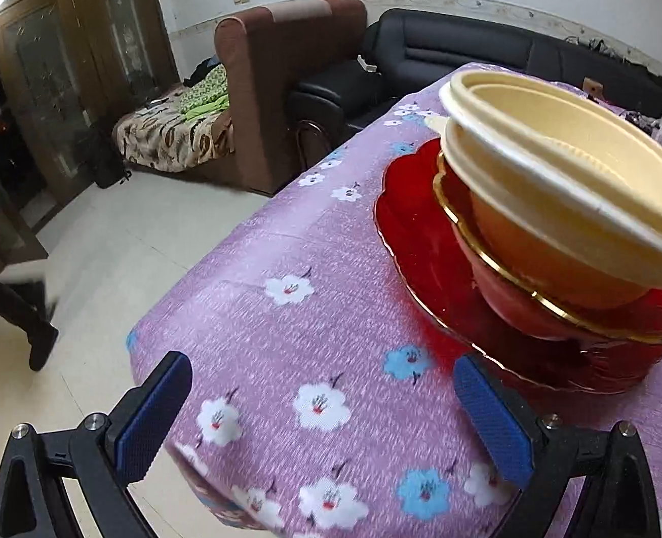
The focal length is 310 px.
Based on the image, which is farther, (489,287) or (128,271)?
(128,271)

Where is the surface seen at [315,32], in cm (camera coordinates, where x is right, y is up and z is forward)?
(-6.4, 110.6, 115.0)

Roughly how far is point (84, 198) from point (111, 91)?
3.358 ft

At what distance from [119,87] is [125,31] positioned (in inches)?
22.86

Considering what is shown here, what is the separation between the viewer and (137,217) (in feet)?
5.32

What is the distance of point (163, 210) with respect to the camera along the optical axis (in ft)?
5.30

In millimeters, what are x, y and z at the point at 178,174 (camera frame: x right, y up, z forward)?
(-1048, 649, 1885)

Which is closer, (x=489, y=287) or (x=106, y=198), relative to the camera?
(x=489, y=287)

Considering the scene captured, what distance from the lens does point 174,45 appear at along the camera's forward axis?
2233mm

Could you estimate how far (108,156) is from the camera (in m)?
1.93

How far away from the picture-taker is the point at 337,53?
133.7 centimetres

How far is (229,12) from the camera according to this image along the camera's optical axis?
1.80 meters

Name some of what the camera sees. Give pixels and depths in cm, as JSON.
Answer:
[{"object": "purple flowered tablecloth", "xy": [305, 327], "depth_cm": 15.9}, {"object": "red gold-rimmed bowl", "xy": [517, 297], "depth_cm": 9.1}]

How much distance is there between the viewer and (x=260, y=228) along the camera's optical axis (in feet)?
0.70

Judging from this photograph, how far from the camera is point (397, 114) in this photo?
341 mm

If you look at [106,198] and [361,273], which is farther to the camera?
[106,198]

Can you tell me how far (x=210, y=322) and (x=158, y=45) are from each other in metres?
3.37

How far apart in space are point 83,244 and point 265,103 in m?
1.46
